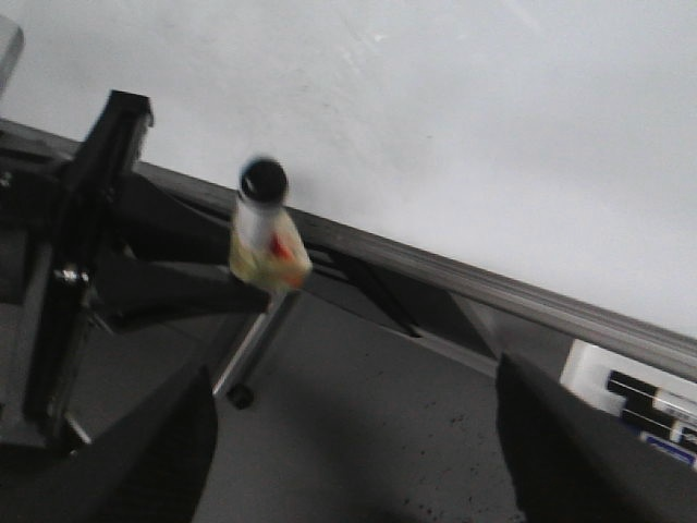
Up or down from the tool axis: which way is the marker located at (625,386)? Go down.
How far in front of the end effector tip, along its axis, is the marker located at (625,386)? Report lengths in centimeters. I'd say 21.6 centimeters.
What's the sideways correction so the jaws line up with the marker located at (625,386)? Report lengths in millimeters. Close to 192 millimeters to the right.
